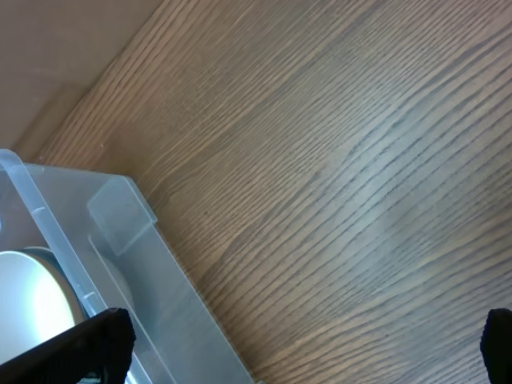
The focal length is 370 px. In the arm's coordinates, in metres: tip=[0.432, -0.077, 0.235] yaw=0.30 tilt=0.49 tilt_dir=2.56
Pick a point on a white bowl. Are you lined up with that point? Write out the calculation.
White bowl: at (22, 309)
Where the gripper would land: (392, 221)
Offset right in the image ≈ -0.373 m
Offset up in the image ≈ -0.103 m
Image right, in the arm's axes = (cos(yaw), sin(yaw)) = (cos(0.30), sin(0.30)) = (0.955, 0.296)
Image up, in the arm's axes = (-sin(yaw), cos(yaw)) = (-0.296, 0.955)
Move = offset right × image right + offset up × image up = -0.373 × (0.955, 0.296) + (-0.103) × (-0.296, 0.955) = (-0.326, -0.209) m
New position = tip + move = (0.432, -0.077) + (-0.326, -0.209) = (0.106, -0.286) m
Length of the move = √((-0.326)² + (-0.209)²) = 0.387 m
Lined up (within 0.02 m)? 0.387 ≥ 0.02, so no
